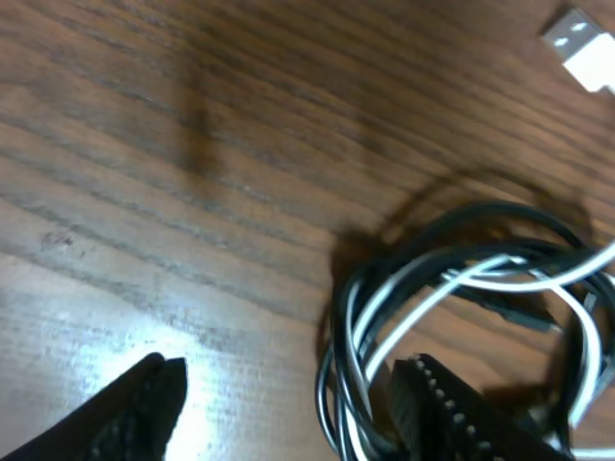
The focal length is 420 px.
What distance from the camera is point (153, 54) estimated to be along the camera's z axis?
0.121 metres

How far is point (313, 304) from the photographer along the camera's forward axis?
15.6 centimetres

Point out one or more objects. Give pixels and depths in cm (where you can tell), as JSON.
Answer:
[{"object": "white plug", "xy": [588, 51], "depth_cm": 14.0}, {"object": "black cord", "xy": [456, 233]}]

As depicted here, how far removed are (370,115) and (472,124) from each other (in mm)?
39

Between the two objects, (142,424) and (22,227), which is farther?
(22,227)

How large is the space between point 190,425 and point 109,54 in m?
0.134

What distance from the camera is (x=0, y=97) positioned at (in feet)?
0.377

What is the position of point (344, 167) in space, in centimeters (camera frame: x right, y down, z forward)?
(1.2, -2.2, 14.4)

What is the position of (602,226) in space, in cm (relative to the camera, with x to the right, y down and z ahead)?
(12.3, -0.2, 17.7)

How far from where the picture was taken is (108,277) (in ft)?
0.446

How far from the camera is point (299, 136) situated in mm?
138

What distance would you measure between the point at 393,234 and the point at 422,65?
59 mm

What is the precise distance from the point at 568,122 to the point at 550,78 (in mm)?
19

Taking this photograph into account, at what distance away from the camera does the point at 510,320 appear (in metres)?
0.175

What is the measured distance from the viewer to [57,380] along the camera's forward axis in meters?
0.141

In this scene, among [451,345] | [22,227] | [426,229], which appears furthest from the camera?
[451,345]

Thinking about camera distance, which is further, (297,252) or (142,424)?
(297,252)

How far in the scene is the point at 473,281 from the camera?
15.3 cm
